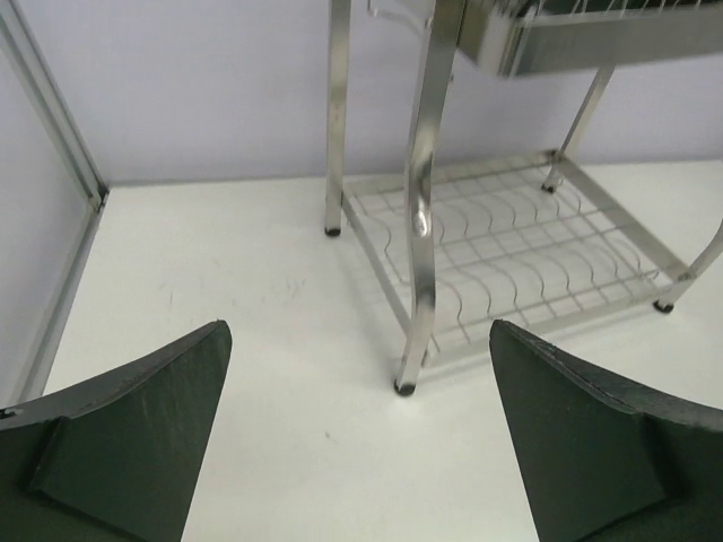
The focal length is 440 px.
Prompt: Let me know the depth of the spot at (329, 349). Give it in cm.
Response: 53.2 cm

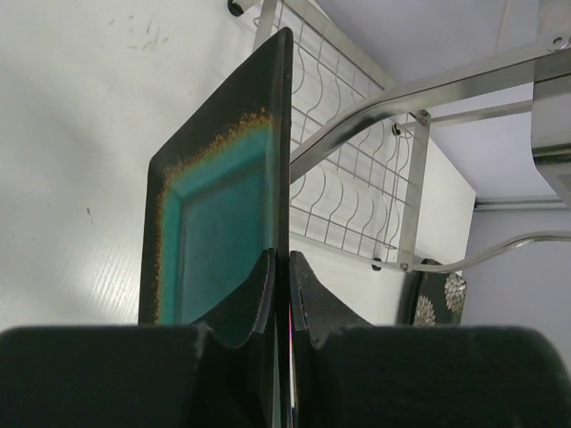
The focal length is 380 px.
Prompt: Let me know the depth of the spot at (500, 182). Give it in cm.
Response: 90.1 cm

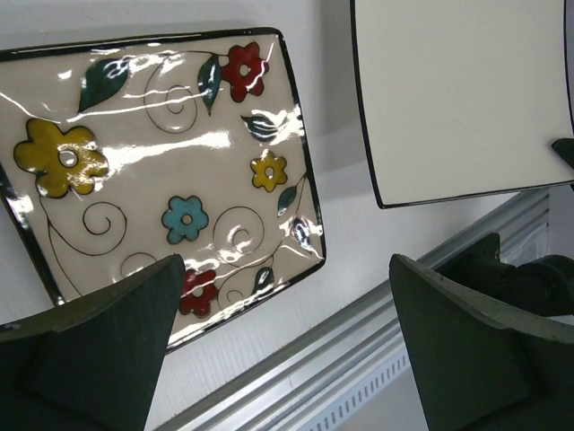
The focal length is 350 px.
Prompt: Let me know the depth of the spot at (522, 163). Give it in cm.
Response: 32.9 cm

